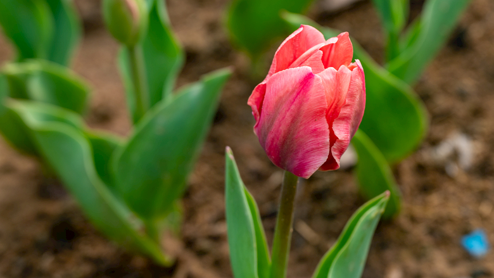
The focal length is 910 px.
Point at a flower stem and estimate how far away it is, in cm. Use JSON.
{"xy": [282, 236], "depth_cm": 41.4}
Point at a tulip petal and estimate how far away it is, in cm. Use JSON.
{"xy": [294, 121], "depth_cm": 35.1}
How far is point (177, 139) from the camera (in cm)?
50.5
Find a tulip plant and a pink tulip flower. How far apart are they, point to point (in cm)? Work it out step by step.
Tulip plant: pixel (410, 53), depth ≈ 56.6 cm
Pink tulip flower: pixel (308, 102), depth ≈ 34.5 cm
Offset in the image plane ≈ 7.0 cm
Depth offset = 56.6 − 34.5 = 22.1 cm
Straight-line distance = √(offset in the image plane² + depth offset²) = √(7.0² + 22.1²) = 23.2 cm
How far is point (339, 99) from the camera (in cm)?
34.9
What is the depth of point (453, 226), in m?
0.617
